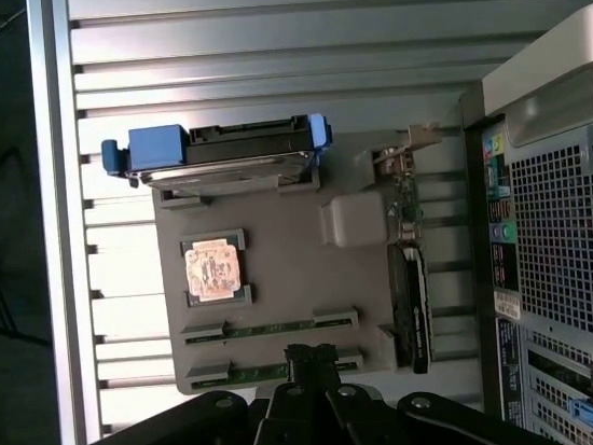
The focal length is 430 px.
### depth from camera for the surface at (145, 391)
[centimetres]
36.7 cm

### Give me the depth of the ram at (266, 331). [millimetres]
347 mm

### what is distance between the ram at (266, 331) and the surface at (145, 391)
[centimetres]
12.6 cm

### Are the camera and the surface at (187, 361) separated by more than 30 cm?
Yep

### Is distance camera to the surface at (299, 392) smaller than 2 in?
Nope

